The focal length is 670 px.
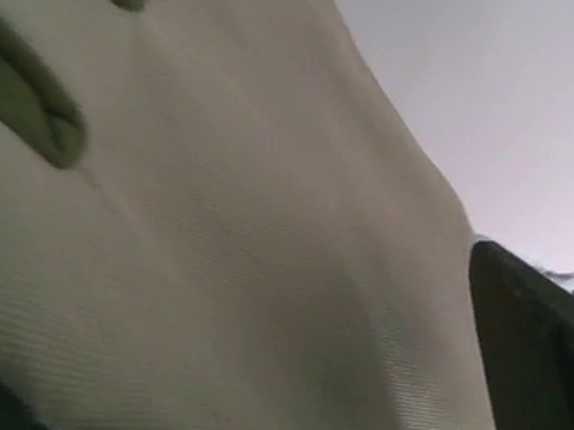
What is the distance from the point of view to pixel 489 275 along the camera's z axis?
12.9 centimetres

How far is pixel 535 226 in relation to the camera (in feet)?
1.863

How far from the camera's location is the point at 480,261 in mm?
138

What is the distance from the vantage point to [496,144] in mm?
554

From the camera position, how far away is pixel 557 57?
517 millimetres

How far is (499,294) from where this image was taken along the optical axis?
0.121 meters

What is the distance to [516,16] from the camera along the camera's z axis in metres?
0.515

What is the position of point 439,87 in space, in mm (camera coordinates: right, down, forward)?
(129, -107, 550)

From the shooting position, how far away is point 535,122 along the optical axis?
21.22 inches

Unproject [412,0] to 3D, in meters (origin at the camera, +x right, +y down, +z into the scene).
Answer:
(0.103, -0.176, 0.532)

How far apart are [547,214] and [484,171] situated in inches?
2.59

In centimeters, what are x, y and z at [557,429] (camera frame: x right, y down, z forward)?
(3.7, 2.9, 9.0)

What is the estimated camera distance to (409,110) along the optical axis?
1.847 ft
